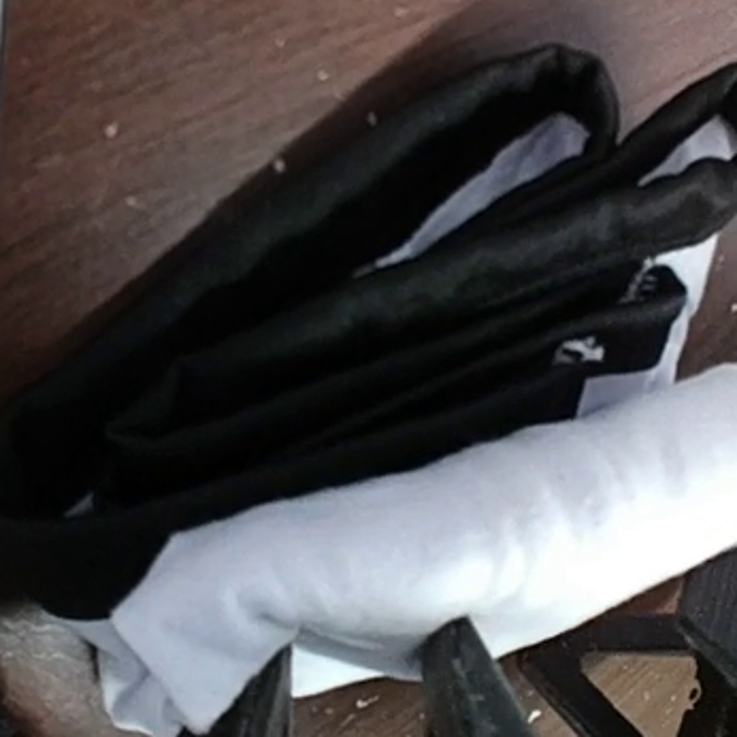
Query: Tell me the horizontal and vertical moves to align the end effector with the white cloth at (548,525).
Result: right 2.5 centimetres / up 2.3 centimetres
